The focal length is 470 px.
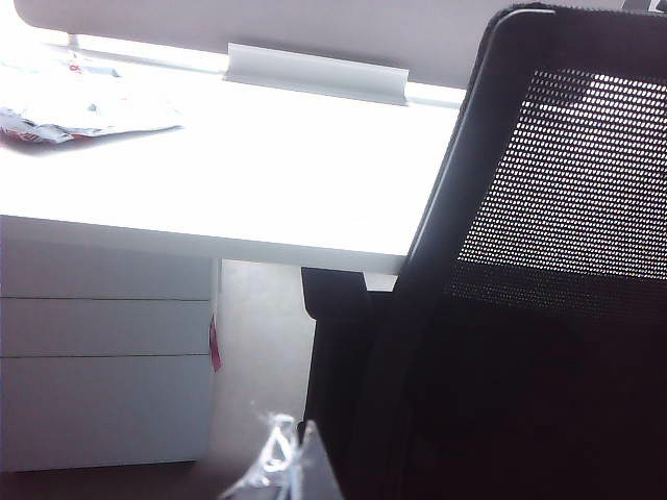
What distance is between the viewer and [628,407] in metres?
0.53

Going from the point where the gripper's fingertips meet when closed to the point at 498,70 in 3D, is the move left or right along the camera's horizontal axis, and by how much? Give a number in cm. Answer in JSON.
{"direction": "right", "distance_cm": 10.8}

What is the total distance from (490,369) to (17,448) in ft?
3.23

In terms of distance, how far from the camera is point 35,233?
460 millimetres

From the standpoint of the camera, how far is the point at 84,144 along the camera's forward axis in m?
0.59

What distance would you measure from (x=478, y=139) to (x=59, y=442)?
1.03m

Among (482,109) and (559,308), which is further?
(559,308)

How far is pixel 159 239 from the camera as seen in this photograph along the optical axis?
464mm

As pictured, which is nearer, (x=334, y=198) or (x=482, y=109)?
(x=482, y=109)

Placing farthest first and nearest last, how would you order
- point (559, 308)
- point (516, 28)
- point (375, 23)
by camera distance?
point (375, 23) > point (559, 308) > point (516, 28)

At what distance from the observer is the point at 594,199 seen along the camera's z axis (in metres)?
0.37

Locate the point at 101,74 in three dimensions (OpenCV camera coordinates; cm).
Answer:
(-40.8, -30.0, 80.6)

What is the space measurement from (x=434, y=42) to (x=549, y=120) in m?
0.76

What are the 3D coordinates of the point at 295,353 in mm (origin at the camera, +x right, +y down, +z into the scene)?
(-129, 282, 1298)

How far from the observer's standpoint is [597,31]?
28.1 centimetres

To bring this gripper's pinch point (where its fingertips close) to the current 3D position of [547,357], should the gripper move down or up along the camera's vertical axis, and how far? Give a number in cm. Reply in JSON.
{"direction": "down", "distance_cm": 7.2}

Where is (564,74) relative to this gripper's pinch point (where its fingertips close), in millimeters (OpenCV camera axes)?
(150, -150, 208)

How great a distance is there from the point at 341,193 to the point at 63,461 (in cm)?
88.2

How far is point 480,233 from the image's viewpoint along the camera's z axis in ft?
1.30

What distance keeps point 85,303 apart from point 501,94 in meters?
0.73

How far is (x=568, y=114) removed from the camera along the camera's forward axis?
0.32m

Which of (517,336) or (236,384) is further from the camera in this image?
(236,384)

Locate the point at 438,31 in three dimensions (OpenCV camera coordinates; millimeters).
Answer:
(199, -456, 988)

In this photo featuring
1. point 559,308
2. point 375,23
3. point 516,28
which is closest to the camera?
point 516,28

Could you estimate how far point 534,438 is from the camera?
0.56 meters

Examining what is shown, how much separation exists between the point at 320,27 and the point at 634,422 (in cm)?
86.2

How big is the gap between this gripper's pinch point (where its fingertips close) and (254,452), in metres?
1.05
